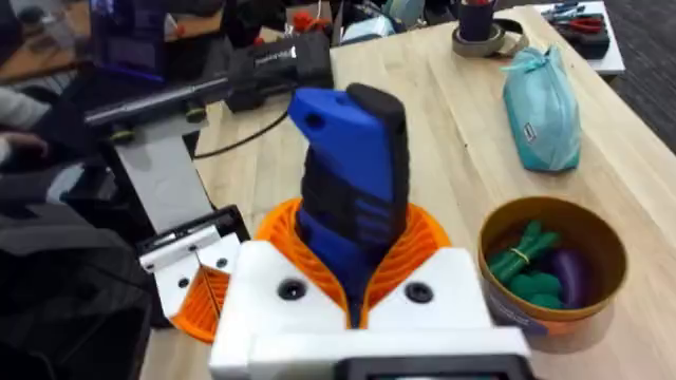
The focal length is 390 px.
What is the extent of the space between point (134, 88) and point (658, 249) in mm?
1072

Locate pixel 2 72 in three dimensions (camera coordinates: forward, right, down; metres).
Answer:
(1.402, -1.234, -0.408)

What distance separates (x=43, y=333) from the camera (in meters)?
1.50

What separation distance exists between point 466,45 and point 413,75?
11.9cm

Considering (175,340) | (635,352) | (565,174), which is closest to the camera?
(635,352)

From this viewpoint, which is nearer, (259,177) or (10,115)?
(259,177)

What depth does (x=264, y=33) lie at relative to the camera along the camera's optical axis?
1124mm

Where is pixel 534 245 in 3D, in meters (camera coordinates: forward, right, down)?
(0.446, 0.222, 0.070)

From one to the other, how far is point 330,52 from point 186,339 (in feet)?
2.24

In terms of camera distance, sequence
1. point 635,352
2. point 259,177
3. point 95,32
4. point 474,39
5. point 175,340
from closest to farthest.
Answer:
point 635,352, point 175,340, point 259,177, point 474,39, point 95,32

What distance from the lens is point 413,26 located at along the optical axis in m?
1.11

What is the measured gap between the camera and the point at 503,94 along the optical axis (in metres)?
0.67

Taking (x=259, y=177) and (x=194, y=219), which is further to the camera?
(x=259, y=177)

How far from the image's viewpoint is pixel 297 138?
710 millimetres

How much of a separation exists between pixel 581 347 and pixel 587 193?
0.714ft

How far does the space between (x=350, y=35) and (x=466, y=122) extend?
45.6 cm

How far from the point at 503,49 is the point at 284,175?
509mm

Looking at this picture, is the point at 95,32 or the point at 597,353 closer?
the point at 597,353

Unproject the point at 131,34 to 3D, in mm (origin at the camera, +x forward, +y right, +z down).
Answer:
(949, -519, -370)

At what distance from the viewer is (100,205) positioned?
43.5 centimetres

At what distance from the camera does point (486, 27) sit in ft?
2.50

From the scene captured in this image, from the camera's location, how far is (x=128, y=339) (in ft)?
4.57

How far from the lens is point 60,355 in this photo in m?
1.41
